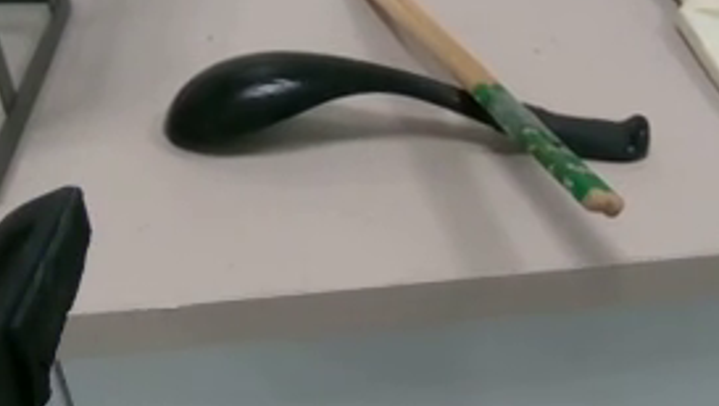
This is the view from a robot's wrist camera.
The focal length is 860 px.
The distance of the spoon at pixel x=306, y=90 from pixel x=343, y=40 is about 7.6 centimeters.
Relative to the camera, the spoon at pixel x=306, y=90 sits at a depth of 28.9 centimeters.
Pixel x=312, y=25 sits 36.9 centimeters from the camera.
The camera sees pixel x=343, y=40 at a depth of 35.9 centimeters.
